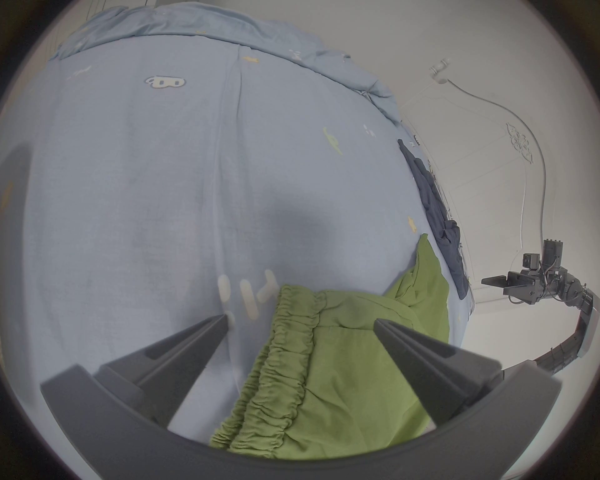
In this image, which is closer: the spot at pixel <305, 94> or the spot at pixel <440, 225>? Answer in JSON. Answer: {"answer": "spot at pixel <305, 94>"}
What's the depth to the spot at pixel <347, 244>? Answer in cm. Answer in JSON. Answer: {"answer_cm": 16.2}
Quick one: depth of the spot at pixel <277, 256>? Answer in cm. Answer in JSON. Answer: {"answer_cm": 11.9}
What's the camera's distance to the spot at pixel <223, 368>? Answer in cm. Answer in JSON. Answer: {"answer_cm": 7.7}
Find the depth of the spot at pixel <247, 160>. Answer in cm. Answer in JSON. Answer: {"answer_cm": 12.9}
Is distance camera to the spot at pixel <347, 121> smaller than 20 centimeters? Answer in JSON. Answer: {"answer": false}
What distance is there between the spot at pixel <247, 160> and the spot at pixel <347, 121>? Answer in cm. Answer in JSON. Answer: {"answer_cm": 27.0}
